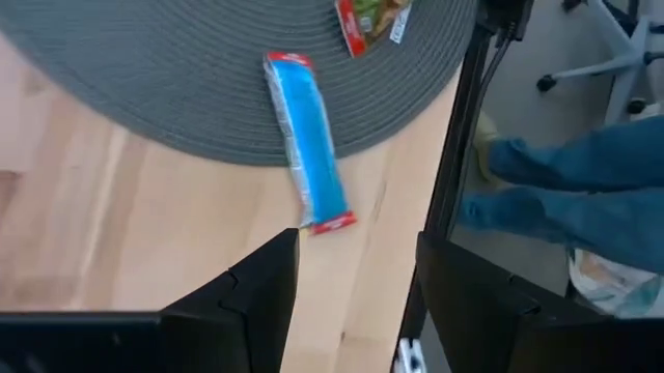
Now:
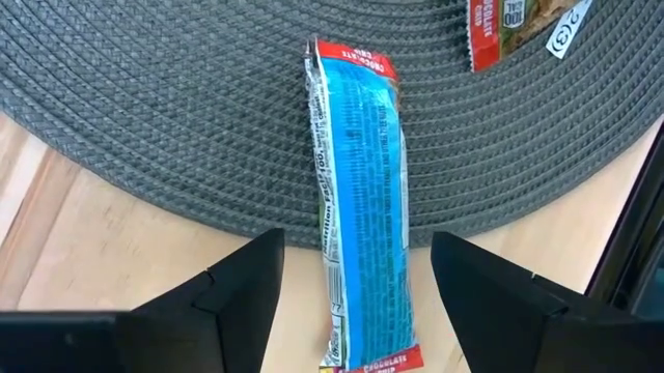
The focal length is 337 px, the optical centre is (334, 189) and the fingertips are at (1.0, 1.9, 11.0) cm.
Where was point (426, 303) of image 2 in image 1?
[350, 185]
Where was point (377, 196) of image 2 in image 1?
[313, 128]
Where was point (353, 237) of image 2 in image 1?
[306, 154]
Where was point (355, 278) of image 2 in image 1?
[309, 170]
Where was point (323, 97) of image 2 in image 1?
[277, 82]
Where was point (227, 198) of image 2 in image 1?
[234, 145]
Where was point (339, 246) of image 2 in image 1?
[299, 158]
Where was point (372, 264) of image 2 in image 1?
[317, 163]
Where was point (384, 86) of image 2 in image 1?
[307, 72]
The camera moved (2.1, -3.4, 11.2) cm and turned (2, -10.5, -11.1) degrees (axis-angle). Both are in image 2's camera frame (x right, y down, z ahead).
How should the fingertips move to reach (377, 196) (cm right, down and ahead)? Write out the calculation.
In image 1: (313, 128)
Lens distortion: small
Corrected for the turn = (313, 128) rotated by (-2, 10.5, 11.1) degrees = (386, 143)
Parallax in y = 143 - 196 = -53 px
Pixels from centre = 143 - 189 = -46 px
Depth = (focal length * move down - pixels from centre * move ahead) / parallax = (337 * (-3.4) - (-46) * 11.2) / (-53) = (-1145.8 - (-515.2)) / (-53) = -630.6 / (-53) = 11.9 cm
Right of the camera = (x - centre x) * depth / focal length = (377 - 334) * 11.9 / 337 = 1.5 cm
Down from the camera = (y - centre y) * depth / focal length = (196 - 189) * 11.9 / 337 = 0.2 cm
Offset = (right, down, depth) - fingertips = (1.5, 0.2, 11.9) - (1.0, 1.9, 11.0) = (0.5, -1.7, 0.9) cm
Between the fingers? no
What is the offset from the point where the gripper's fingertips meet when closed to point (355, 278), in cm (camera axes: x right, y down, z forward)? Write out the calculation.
In image 1: (309, 170)
Lens distortion: small
Corrected for the turn = (309, 170) rotated by (-2, 10.5, 11.1) degrees = (374, 183)
Parallax in y = 183 - 278 = -95 px
Pixels from centre = 183 - 189 = -6 px
Depth = (focal length * move down - pixels from centre * move ahead) / parallax = (337 * (-3.4) - (-6) * 11.2) / (-95) = (-1145.8 - (-67.2)) / (-95) = -1078.6 / (-95) = 11.4 cm
Right of the camera = (x - centre x) * depth / focal length = (355 - 334) * 11.4 / 337 = 0.7 cm
Down from the camera = (y - centre y) * depth / focal length = (278 - 189) * 11.4 / 337 = 3.0 cm
Offset = (right, down, depth) - fingertips = (0.7, 3.0, 11.4) - (1.0, 1.9, 11.0) = (-0.3, 1.1, 0.4) cm
Between the fingers? maybe
